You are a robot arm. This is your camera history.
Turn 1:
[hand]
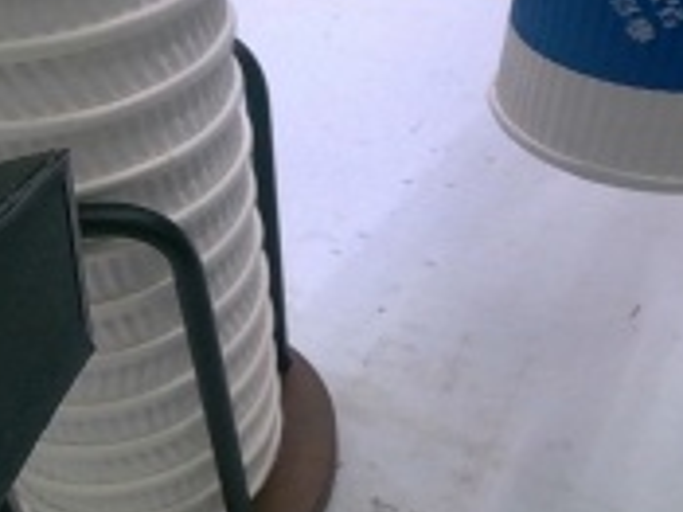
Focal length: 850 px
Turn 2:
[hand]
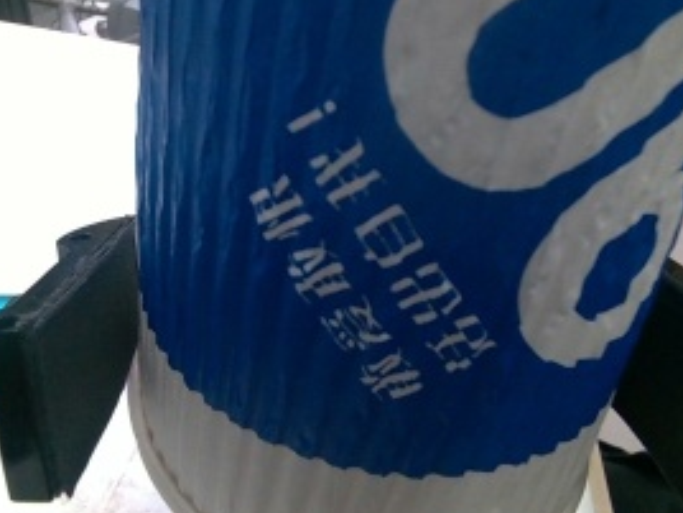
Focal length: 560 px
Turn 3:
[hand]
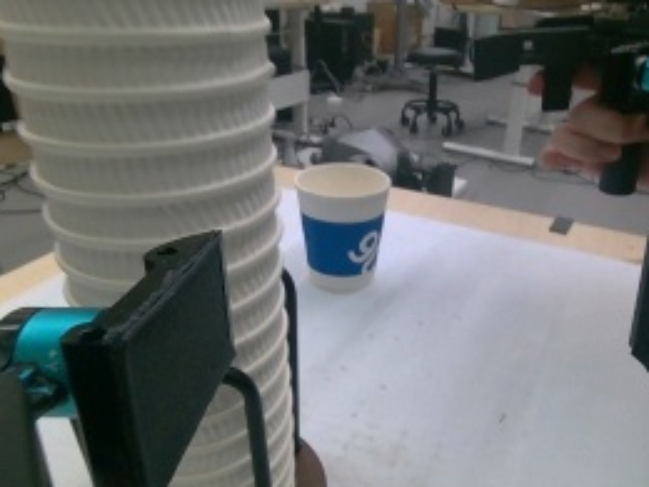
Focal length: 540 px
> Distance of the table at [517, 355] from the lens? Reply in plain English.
Seen from the camera, the table at [517, 355] lies at a depth of 38.6 centimetres.
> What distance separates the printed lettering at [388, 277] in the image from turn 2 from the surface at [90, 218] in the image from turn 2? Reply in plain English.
The distance from the printed lettering at [388, 277] in the image from turn 2 to the surface at [90, 218] in the image from turn 2 is 27.9 centimetres.
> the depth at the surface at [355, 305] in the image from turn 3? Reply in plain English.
The distance from the camera to the surface at [355, 305] in the image from turn 3 is 44.9 centimetres.
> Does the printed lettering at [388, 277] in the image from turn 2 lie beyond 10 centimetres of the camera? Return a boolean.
false
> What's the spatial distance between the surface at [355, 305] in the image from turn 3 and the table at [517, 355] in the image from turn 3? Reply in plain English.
The real-world distance between the surface at [355, 305] in the image from turn 3 and the table at [517, 355] in the image from turn 3 is approximately 13.6 centimetres.
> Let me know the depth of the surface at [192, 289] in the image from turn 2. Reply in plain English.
The distance from the camera to the surface at [192, 289] in the image from turn 2 is 6.2 centimetres.
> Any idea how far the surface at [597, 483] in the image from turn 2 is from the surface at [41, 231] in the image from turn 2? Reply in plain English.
From the surface at [597, 483] in the image from turn 2 to the surface at [41, 231] in the image from turn 2 it is 27.8 centimetres.
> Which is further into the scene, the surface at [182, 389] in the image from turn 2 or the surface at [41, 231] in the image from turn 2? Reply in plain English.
Given the surface at [182, 389] in the image from turn 2 and the surface at [41, 231] in the image from turn 2, the farther one from the lens is the surface at [41, 231] in the image from turn 2.
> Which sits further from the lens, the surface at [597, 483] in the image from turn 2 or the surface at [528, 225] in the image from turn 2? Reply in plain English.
Checking the surface at [528, 225] in the image from turn 2 against the surface at [597, 483] in the image from turn 2, the farther from the camera turns out to be the surface at [597, 483] in the image from turn 2.
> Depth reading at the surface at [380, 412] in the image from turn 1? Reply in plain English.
Seen from the camera, the surface at [380, 412] in the image from turn 1 lies at a depth of 28.3 centimetres.
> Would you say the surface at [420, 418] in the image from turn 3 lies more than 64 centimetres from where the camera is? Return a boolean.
false
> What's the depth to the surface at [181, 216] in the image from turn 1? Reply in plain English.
The surface at [181, 216] in the image from turn 1 lies at roughly 17.3 centimetres from the camera.
